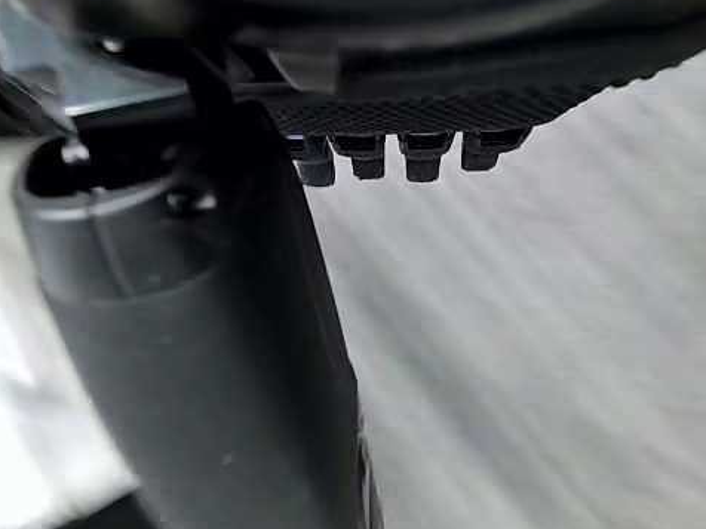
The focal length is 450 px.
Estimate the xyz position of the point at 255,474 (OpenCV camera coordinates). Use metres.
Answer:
(-0.014, 0.030, 0.064)

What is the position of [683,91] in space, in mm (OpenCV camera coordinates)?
(399, -210, 517)

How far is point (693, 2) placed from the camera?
0.04 metres

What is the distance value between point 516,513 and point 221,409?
74.3cm

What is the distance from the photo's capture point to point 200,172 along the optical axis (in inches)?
1.96

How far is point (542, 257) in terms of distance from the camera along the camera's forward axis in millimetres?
619

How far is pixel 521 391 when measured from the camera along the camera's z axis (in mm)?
644

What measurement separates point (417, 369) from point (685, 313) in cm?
38.7

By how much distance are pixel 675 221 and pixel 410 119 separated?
58.6cm

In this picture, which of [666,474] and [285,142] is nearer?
[285,142]

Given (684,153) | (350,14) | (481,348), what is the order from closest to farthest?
(350,14) < (684,153) < (481,348)

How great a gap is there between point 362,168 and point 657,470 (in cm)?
62.8

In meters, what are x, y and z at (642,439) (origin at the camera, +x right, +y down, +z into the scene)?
(0.377, 0.228, 0.559)

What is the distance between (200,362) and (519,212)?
2.101 ft

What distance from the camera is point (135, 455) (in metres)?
0.06

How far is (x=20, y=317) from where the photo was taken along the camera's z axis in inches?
12.73

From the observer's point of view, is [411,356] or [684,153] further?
[411,356]

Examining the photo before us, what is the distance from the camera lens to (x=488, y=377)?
0.67m

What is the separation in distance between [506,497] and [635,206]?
18.08 inches

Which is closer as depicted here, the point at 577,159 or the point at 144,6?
the point at 144,6

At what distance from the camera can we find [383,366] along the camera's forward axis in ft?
2.54

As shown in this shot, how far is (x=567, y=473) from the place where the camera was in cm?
61.4

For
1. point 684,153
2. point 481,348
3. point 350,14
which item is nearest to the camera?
point 350,14
